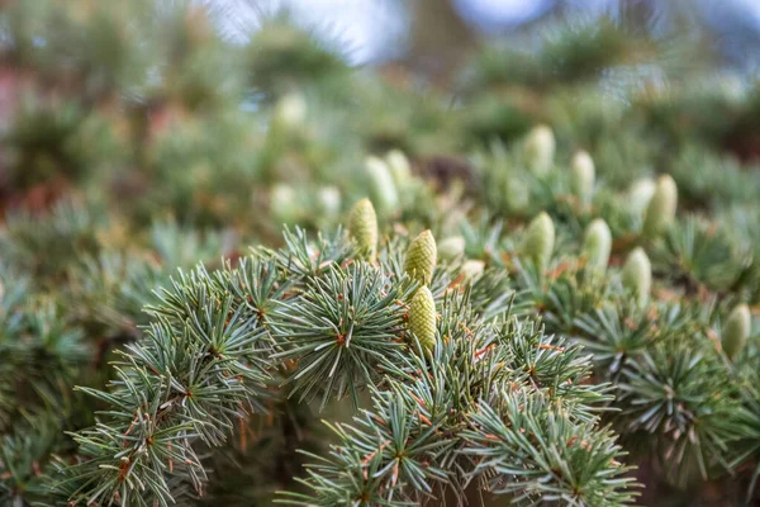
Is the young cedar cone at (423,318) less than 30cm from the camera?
Nope.
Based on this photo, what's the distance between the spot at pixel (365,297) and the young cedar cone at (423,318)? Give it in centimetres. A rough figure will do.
~3cm.
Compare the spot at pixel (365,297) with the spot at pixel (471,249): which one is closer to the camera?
The spot at pixel (365,297).
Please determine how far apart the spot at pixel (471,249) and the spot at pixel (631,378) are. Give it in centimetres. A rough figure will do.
~13cm.
